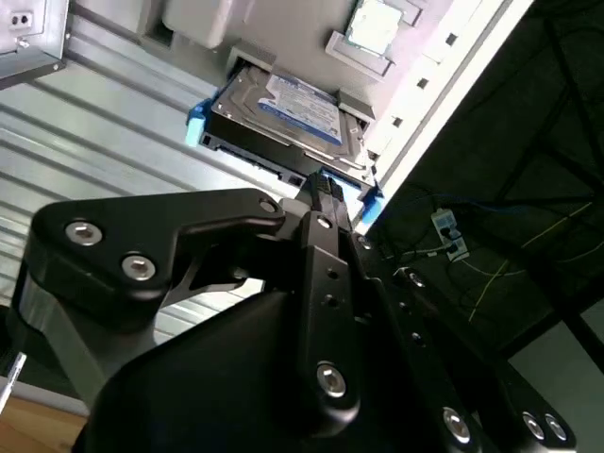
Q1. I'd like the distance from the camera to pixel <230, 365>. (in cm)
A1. 6.7 cm.

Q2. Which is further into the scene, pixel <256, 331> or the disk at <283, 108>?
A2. Looks like the disk at <283, 108>.

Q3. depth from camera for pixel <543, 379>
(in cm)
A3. Around 149.3 cm.

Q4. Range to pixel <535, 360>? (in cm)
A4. That's 154.7 cm.

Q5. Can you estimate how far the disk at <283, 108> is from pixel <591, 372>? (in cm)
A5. Around 162.9 cm, point to point.

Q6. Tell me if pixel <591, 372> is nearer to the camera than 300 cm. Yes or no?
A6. yes

